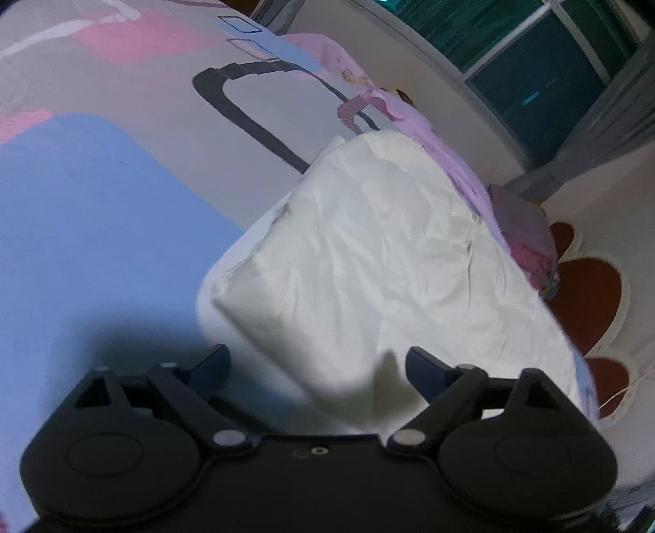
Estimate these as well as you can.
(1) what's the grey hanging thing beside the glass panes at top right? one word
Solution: Curtain
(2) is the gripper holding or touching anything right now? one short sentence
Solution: The gripper doesn't appear to be holding anything; its jaws are open.
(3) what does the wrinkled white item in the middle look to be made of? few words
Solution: Soft, padded fabric
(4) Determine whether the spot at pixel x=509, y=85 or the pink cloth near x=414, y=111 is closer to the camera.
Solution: pink cloth near x=414, y=111
